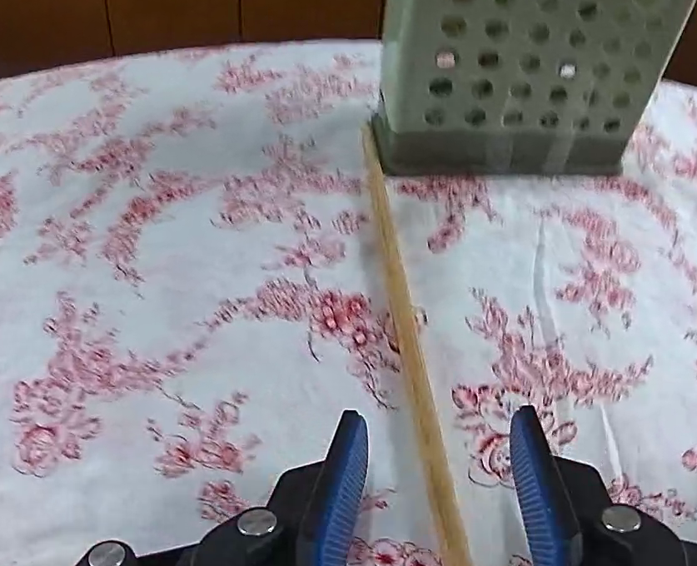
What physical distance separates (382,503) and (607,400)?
0.08 meters

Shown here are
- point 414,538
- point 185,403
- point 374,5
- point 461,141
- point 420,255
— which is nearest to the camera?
point 414,538

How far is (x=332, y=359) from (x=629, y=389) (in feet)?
0.33

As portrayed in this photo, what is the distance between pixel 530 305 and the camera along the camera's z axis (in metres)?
0.18

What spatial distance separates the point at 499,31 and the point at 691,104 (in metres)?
0.25

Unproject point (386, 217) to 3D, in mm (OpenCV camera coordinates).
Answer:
(15, -26, 207)

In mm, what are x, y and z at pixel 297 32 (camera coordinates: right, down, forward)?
(-159, -672, 1271)

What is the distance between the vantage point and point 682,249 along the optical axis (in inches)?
8.02

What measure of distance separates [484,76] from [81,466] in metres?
0.20

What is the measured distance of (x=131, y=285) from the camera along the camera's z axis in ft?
0.60

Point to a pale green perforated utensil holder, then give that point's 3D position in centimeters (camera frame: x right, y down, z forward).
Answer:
[525,36], at (6.7, -9.9, 17.9)

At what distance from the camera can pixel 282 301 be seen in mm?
179

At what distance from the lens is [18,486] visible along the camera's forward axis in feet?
0.42

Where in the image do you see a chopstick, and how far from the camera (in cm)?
(420, 385), 15.6 cm

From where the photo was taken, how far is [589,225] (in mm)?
210

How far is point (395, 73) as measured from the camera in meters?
0.20

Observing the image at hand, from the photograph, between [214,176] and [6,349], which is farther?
[214,176]

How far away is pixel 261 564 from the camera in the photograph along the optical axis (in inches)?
2.88

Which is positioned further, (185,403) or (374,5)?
(374,5)
